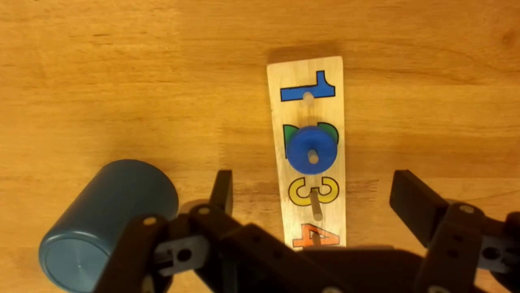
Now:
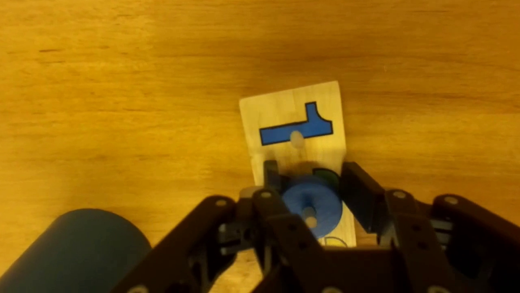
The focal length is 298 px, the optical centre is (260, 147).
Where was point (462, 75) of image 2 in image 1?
[413, 55]
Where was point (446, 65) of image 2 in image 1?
[401, 47]
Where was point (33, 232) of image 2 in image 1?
[84, 178]
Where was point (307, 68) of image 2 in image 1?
[296, 49]
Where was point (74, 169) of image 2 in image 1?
[117, 128]
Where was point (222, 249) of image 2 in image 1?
on the gripper
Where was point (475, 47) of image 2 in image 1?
[422, 34]
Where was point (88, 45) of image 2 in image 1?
[131, 31]
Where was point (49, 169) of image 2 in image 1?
[98, 128]
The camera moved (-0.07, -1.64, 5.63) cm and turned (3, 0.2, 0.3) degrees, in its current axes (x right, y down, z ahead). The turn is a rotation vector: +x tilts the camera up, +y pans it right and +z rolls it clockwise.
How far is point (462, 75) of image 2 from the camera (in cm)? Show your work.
In image 1: (413, 55)
Lens distortion: small
Without the rotation = (413, 55) rotated by (-3, -0.2, -0.3) degrees = (409, 71)
Parallax in x = 409 − 462 = -53 px
Pixels from centre = 409 − 260 = 149 px
Depth = (focal length × move right − pixels from centre × move ahead) ÷ parallax = (298 × (-0.07) − 149 × 5.63) ÷ (-53) = (-20.86 − 838.87) ÷ (-53) = -859.73 ÷ (-53) = 16.2 cm
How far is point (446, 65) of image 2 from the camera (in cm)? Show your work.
In image 1: (401, 47)
Lens distortion: small
Without the rotation = (401, 47) rotated by (-3, -0.2, -0.3) degrees = (397, 64)
Parallax in x = 397 − 446 = -49 px
Pixels from centre = 397 − 260 = 137 px
Depth = (focal length × move right − pixels from centre × move ahead) ÷ parallax = (298 × (-0.07) − 137 × 5.63) ÷ (-49) = (-20.86 − 771.31) ÷ (-49) = -792.17 ÷ (-49) = 16.2 cm
